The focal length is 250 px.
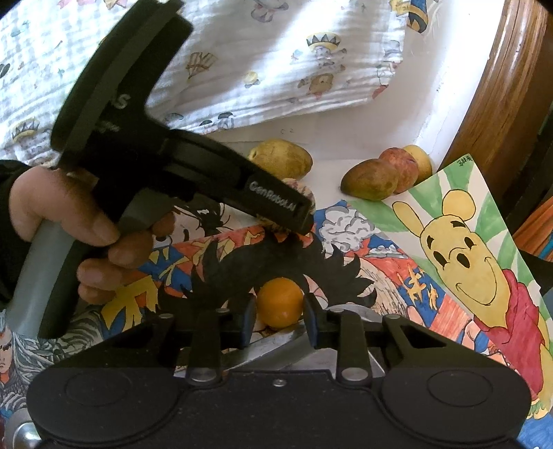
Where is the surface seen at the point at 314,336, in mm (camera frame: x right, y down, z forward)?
(14, 39, 97)

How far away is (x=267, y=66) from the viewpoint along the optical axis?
215 mm

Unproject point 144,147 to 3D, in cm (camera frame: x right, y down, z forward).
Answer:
(-5.4, -3.7, 9.0)

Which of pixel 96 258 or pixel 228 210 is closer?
pixel 96 258

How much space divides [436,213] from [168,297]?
351 millimetres

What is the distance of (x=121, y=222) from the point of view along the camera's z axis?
0.113 m

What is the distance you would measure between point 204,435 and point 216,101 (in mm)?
264

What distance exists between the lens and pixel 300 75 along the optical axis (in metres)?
0.222

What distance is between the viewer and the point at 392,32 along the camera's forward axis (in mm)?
207

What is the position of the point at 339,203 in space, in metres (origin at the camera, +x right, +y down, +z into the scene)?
(0.070, -0.040, 0.292)

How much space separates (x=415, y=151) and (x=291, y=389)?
40.6 cm

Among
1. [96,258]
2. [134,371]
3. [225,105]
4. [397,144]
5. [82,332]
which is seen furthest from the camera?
[397,144]

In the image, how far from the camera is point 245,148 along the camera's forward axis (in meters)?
0.306

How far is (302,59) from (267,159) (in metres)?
0.113

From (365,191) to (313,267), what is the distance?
0.131m

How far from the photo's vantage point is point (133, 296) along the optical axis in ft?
0.541

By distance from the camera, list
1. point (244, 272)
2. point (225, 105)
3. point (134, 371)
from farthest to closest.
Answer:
point (225, 105)
point (244, 272)
point (134, 371)

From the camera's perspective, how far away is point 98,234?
9.5cm

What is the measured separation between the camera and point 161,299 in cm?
17.2

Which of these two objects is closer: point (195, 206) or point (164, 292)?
point (164, 292)

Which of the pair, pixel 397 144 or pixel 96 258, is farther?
pixel 397 144

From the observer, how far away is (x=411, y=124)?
1.215 feet

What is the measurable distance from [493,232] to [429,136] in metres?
0.199
